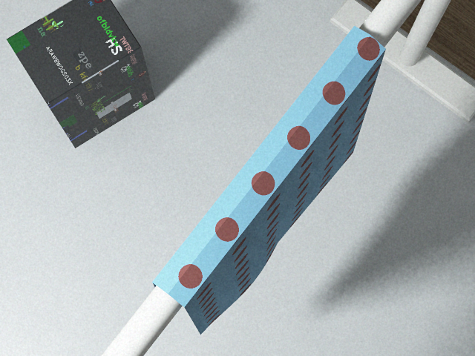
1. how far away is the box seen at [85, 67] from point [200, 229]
Somewhere around 0.318 m.
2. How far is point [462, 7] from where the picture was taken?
It's 1.879 m away.
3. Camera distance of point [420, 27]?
It's about 1.000 m away.
